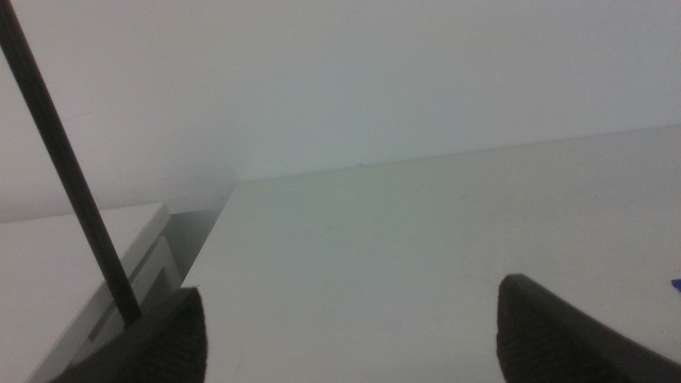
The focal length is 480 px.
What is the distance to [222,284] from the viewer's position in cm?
46.5

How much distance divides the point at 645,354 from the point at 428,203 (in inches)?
18.36

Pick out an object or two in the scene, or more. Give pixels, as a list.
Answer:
- black cable (64, 170)

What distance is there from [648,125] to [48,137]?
2.224 feet

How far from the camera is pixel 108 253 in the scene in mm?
450

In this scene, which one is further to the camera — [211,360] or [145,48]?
[145,48]

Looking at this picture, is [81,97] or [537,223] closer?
[537,223]

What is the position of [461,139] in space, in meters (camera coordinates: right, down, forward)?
(0.155, -0.073, 0.647)

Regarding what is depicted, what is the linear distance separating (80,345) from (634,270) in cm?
47.9

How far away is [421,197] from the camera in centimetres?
56.1

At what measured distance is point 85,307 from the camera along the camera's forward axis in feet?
1.505

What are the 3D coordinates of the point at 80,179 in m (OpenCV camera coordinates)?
(-0.231, -0.013, 0.421)

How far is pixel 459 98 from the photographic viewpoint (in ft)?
2.036

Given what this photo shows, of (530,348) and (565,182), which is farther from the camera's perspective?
(565,182)

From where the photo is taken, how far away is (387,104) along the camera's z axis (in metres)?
0.628

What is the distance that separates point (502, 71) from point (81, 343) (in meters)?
0.548

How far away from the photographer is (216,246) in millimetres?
537

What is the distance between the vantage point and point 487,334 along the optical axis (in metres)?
0.348
